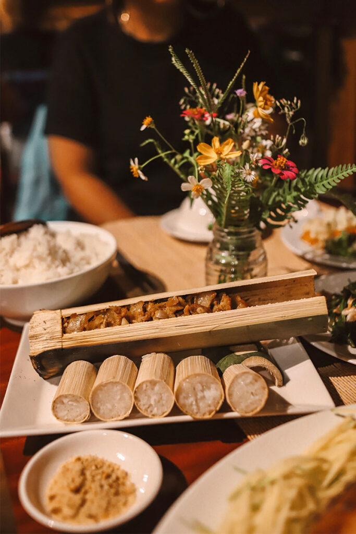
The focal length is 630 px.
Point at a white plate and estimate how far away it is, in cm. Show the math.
Location: (183, 232)
Edge pixels: (160, 218), (209, 241)
Span in pixels = sqrt((209 - 160)**2 + (241 - 218)**2) = 54 px
Real span ~ 8.5 cm
Depth = focal length * real span / span in pixels = 630 * 8.5 / 54 = 99.2 cm
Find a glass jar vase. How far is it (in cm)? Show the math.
Location: (235, 255)
Edge pixels: (205, 270), (261, 241)
Span in pixels = sqrt((261 - 205)**2 + (270 - 241)**2) = 63 px
Real span ~ 7.6 cm
Depth = focal length * real span / span in pixels = 630 * 7.6 / 63 = 76.0 cm
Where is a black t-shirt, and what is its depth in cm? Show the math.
Location: (135, 93)
Edge pixels: (81, 142), (236, 14)
Span in pixels = sqrt((236 - 81)**2 + (142 - 14)**2) = 201 px
Real span ~ 42.3 cm
Depth = focal length * real span / span in pixels = 630 * 42.3 / 201 = 132.6 cm
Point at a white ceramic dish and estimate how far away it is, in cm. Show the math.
Location: (189, 221)
Edge pixels: (160, 220), (213, 222)
Span in pixels = sqrt((213 - 160)**2 + (222 - 220)**2) = 53 px
Real span ~ 8.2 cm
Depth = focal length * real span / span in pixels = 630 * 8.2 / 53 = 97.5 cm
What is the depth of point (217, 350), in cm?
67.3
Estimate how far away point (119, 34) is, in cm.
129.2
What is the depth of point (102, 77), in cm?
131.7
